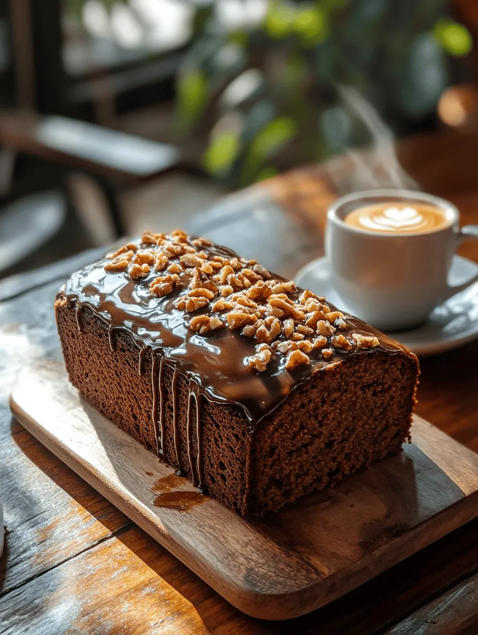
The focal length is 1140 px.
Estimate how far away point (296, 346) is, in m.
0.61
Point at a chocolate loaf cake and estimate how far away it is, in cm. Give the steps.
Position in the image: (233, 370)
Endpoints: (60, 294), (400, 444)
Size in the image = √((400 − 60)² + (444 − 294)²) = 372 px
Actual size ≈ 20.5 cm
Depth = focal length × actual size ÷ size in the image = 1140 × 20.5 ÷ 372 = 62.8 cm
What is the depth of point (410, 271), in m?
0.73
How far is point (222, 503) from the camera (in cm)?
61.5
